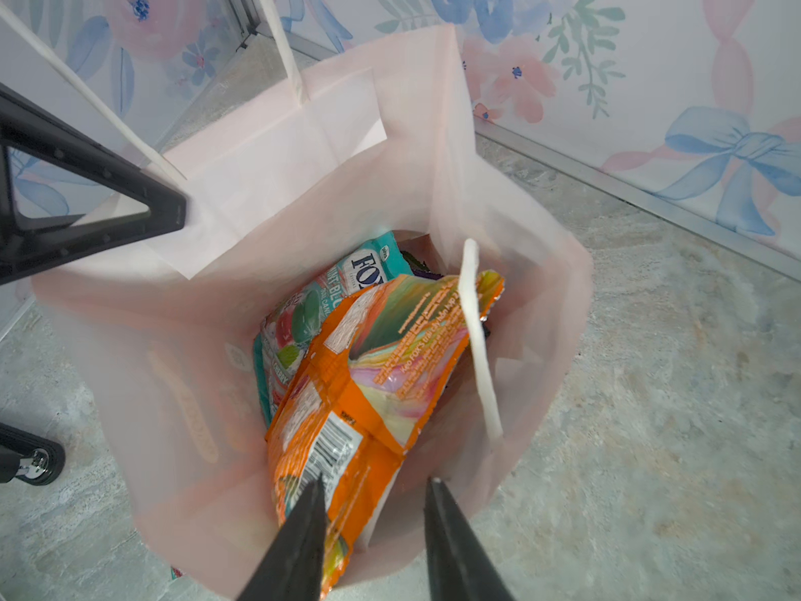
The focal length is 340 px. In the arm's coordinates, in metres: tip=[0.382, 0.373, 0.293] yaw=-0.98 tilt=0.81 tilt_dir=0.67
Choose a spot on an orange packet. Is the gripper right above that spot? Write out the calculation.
Orange packet: pixel (336, 422)
Going straight down, the gripper lands at: (378, 485)
Error right in the picture ≈ -0.017 m
Error up in the picture ≈ 0.020 m
Picture right, in the arm's axes = (cos(yaw), sin(yaw)) = (cos(-0.98), sin(-0.98)) = (0.557, -0.830)
Picture up, in the arm's axes = (-sin(yaw), cos(yaw)) = (0.830, 0.557)
Move = error right × picture right + error up × picture up = -0.017 × (0.557, -0.830) + 0.020 × (0.830, 0.557) = (0.007, 0.025) m
New position = tip + move = (0.382, 0.373) + (0.007, 0.025) = (0.389, 0.398) m
Distance to move = √(0.007² + 0.025²) = 0.026 m
Lined up (within 0.02 m)? 0.026 ≥ 0.02, so no
